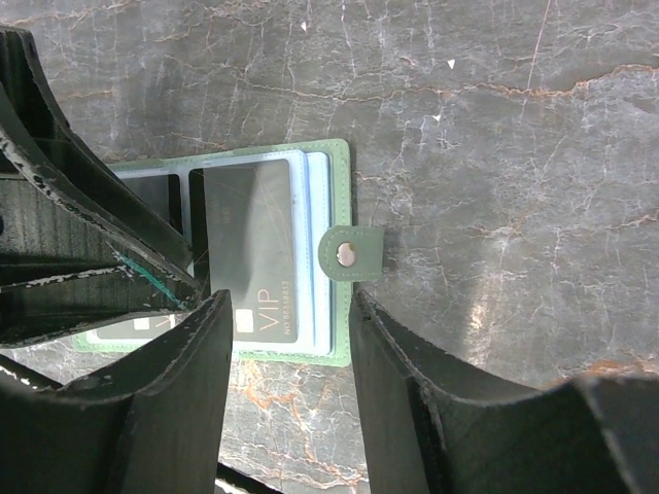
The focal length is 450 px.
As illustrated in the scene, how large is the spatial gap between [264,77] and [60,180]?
0.382 ft

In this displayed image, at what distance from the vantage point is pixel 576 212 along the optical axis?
18.8cm

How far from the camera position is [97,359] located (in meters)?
0.242

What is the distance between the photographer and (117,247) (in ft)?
0.517

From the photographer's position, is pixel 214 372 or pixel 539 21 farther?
pixel 539 21

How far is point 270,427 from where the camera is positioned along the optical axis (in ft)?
0.718

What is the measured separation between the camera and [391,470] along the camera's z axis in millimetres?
81

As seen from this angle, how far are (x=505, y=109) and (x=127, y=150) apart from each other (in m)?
0.192

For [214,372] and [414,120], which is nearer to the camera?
[214,372]

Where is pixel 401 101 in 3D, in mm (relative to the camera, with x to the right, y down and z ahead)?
(32, -66, 204)

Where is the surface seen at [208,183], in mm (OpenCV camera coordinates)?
(-60, -31, 216)

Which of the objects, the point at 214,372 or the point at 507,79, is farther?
the point at 507,79

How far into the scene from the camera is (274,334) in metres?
0.210

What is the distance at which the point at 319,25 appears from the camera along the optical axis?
0.697ft

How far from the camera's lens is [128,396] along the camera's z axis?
5.9 cm

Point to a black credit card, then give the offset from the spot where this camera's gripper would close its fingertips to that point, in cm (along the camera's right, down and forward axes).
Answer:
(252,242), offset (-2.4, -1.9, 6.3)

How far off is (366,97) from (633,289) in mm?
136

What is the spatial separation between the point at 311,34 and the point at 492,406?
0.681 feet
